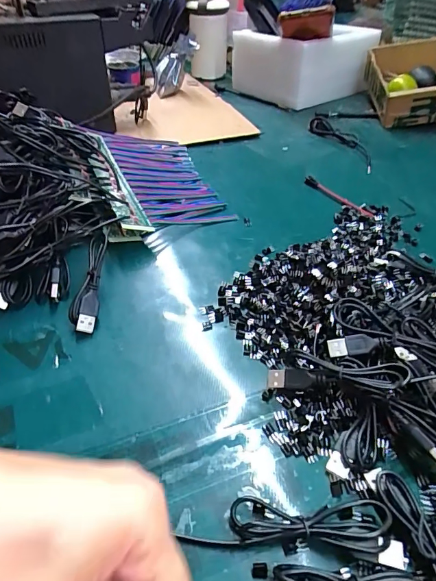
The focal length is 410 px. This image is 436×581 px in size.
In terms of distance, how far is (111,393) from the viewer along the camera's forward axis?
0.893ft

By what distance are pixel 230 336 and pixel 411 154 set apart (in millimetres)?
415

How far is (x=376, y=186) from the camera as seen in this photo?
1.615 ft

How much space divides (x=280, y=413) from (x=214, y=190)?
0.906ft

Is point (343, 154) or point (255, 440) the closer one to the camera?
point (255, 440)

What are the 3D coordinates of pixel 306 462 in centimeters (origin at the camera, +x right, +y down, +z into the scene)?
(5.3, 10.2, 24.2)

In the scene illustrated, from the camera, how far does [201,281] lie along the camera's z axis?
350 millimetres

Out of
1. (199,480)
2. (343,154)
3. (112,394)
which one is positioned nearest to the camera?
(199,480)

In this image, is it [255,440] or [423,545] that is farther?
[255,440]

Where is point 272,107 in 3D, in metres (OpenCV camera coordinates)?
(0.086, -0.288, 0.640)

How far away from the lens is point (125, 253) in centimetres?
38.1

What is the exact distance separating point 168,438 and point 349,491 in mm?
109

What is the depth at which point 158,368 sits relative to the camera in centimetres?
28.8

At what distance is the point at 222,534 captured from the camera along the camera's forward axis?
0.704 ft

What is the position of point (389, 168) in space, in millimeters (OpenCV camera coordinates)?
(215, -154, 509)

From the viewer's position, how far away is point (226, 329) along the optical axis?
1.027 feet

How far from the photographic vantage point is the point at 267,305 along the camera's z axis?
32.8 cm

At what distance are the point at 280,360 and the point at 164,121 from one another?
1.509 ft

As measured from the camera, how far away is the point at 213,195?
17.62 inches

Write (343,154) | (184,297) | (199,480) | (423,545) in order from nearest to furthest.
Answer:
(423,545), (199,480), (184,297), (343,154)

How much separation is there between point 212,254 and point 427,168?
341 millimetres

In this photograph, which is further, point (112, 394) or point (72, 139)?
point (72, 139)

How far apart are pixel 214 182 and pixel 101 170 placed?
0.451 ft
